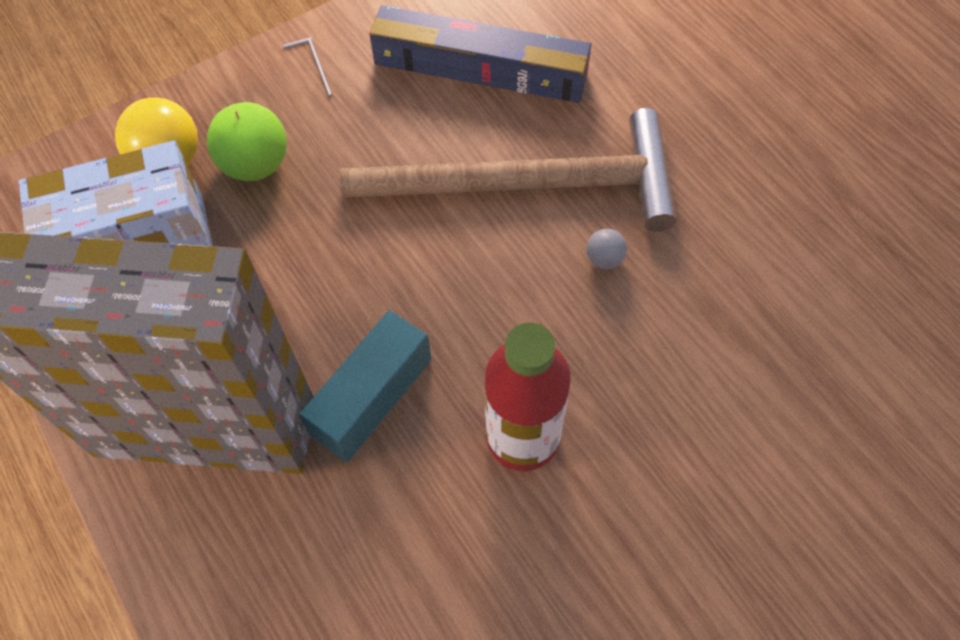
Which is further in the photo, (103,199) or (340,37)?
(340,37)

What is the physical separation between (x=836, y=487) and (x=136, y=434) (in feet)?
1.642

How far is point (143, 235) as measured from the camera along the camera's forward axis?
715 millimetres

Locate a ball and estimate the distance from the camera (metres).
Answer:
(606, 249), 0.732 metres

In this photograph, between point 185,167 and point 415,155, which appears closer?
point 185,167

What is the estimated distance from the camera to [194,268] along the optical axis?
50.3 cm

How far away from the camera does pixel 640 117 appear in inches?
31.42

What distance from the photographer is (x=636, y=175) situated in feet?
2.549

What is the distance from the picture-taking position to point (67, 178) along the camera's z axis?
71.4 cm

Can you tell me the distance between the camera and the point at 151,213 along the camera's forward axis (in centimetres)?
69.8

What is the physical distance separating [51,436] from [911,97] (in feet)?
2.581

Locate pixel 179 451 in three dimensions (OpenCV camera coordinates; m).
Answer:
(-0.215, 0.094, 0.659)

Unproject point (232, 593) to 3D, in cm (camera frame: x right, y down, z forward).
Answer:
(-17.3, 19.2, 64.4)

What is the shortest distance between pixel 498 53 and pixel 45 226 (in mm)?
400

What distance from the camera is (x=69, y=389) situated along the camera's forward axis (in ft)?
1.854

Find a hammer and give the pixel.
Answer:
(538, 174)

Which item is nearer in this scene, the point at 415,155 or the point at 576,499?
the point at 576,499

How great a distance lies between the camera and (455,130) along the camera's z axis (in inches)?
32.54

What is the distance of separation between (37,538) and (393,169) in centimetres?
116.9
